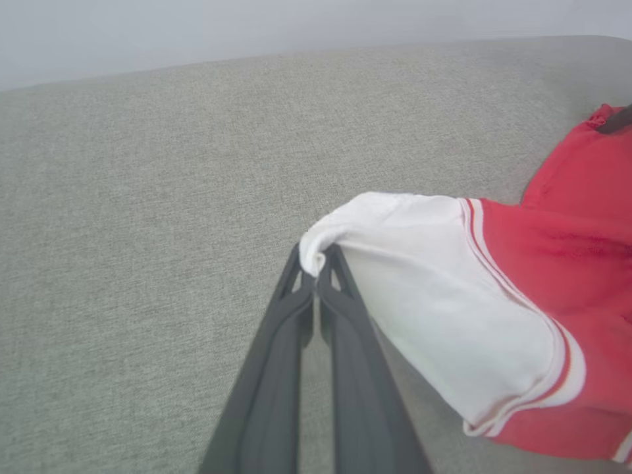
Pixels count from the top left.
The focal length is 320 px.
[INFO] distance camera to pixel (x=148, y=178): 24 cm
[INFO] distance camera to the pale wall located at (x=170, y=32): 49 cm
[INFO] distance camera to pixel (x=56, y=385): 17 cm
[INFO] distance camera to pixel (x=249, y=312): 19 cm
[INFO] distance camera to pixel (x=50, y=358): 18 cm
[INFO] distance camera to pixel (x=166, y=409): 17 cm
